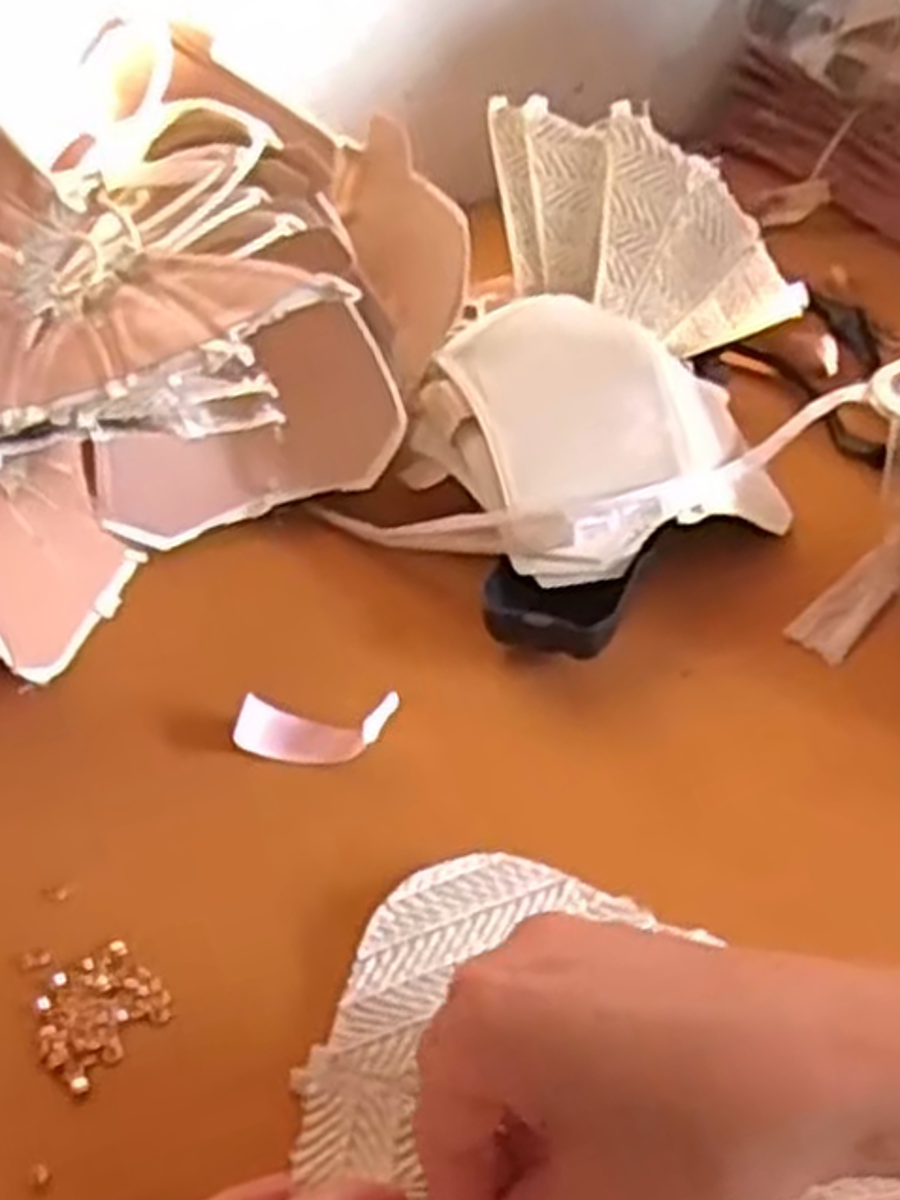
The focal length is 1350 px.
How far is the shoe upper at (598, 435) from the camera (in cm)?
53.1
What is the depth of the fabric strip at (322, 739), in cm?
48.1
